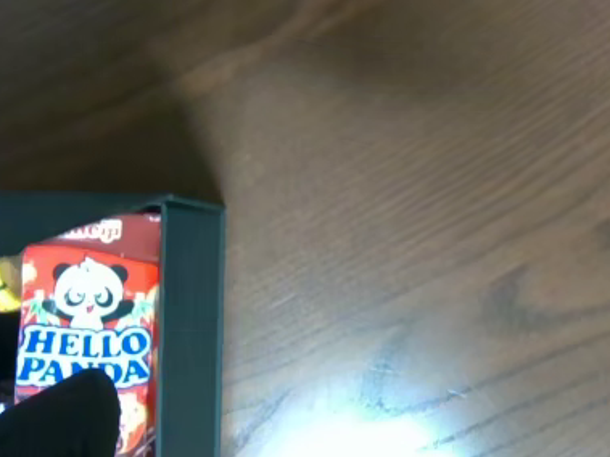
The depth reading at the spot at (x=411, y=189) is 30.8cm.
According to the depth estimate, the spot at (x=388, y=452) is 30.9cm from the camera.
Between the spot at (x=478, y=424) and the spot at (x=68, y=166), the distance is 29.3cm.
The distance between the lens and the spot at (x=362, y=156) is 31.2cm.
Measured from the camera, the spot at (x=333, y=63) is 31.5cm away.
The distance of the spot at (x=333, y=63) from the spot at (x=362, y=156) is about 6.0cm.
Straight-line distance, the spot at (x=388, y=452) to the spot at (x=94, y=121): 26.9cm.
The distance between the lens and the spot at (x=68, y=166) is 33.7cm.
